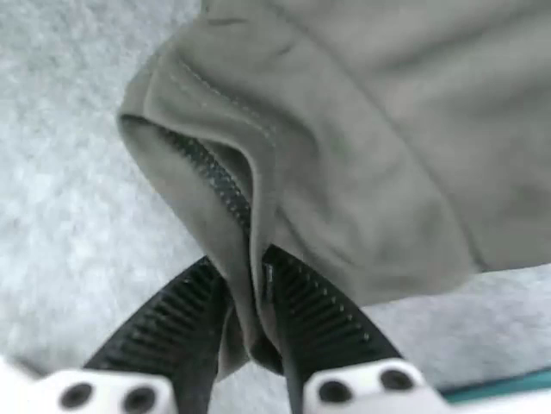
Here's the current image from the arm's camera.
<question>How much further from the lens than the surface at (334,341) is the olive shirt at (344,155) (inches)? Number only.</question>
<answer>1.8</answer>
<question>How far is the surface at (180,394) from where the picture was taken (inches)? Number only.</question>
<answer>3.0</answer>
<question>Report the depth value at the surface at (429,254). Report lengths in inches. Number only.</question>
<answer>5.9</answer>
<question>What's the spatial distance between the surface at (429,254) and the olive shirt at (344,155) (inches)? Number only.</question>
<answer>2.0</answer>
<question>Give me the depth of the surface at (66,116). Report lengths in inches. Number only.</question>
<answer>5.4</answer>
